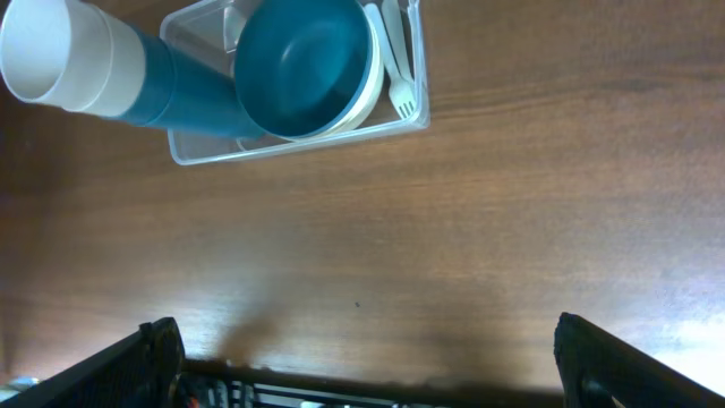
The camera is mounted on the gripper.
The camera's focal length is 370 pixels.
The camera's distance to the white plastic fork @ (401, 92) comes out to 0.417m.
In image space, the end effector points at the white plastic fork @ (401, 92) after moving up.
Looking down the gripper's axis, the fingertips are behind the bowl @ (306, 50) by 0.415m.
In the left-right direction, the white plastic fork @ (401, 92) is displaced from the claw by 0.045m to the right.
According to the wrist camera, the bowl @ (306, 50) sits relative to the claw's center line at 0.055m up.
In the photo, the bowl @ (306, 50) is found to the left of the gripper.
